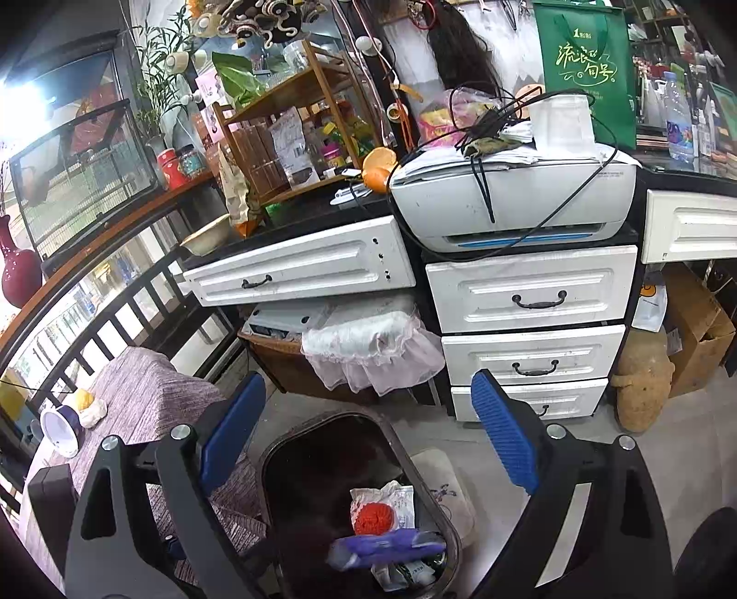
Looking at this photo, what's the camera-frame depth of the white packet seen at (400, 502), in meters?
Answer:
0.450 meters
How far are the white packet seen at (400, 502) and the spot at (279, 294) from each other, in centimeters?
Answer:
55.7 centimeters
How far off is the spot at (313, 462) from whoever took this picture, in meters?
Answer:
0.407 meters
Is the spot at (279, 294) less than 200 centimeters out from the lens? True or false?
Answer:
True
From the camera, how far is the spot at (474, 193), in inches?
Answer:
14.4 inches
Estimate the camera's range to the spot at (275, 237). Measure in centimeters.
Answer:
60.5 centimeters
